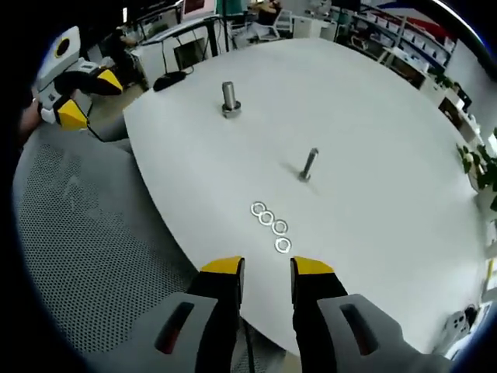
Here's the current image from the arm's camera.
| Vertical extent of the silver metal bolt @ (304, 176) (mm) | 58 |
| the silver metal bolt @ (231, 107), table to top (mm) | 66 |
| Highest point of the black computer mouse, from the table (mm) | 28 |
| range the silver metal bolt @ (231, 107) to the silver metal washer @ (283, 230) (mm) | 219 |
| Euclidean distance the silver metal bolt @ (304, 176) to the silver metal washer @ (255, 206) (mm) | 74 |
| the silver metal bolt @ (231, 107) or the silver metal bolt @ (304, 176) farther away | silver metal bolt @ (231, 107) |
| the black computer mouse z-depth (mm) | 360 |
